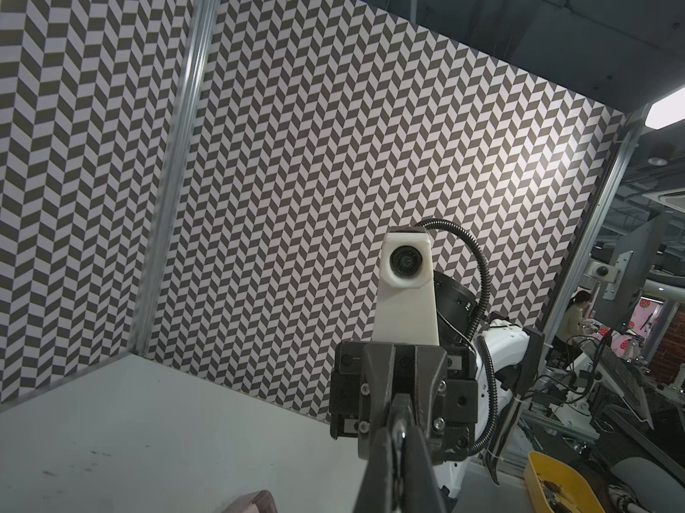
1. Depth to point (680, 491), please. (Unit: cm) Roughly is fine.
Roughly 68 centimeters.
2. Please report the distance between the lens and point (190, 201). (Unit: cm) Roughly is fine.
Roughly 81 centimeters.
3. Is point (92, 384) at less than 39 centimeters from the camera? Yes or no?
No.
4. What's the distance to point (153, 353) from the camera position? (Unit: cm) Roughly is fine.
Roughly 87 centimeters.
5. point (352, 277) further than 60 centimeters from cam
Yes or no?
Yes.
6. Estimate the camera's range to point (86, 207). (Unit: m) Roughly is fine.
Roughly 0.65 meters.
